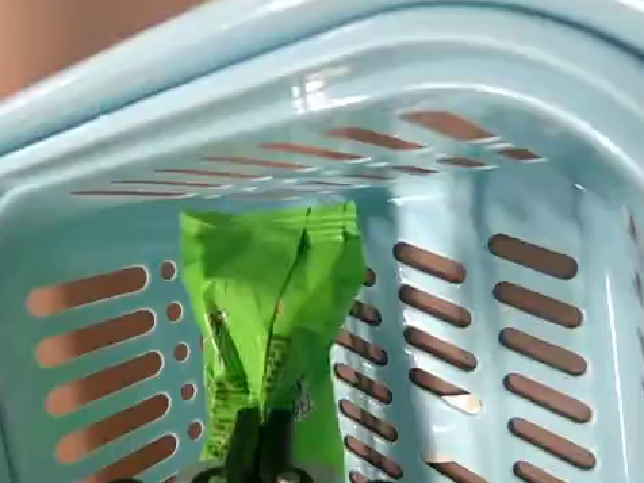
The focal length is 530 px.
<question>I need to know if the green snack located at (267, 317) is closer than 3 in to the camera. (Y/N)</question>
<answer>N.</answer>
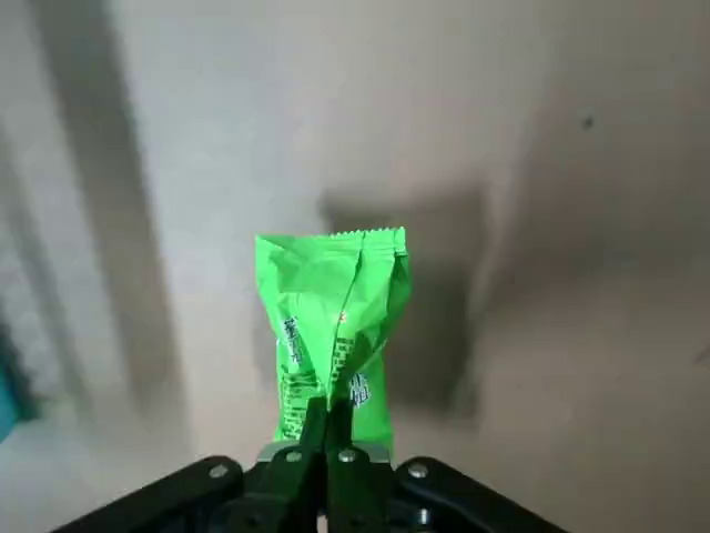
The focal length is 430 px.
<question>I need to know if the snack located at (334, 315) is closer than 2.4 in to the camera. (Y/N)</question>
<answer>N.</answer>
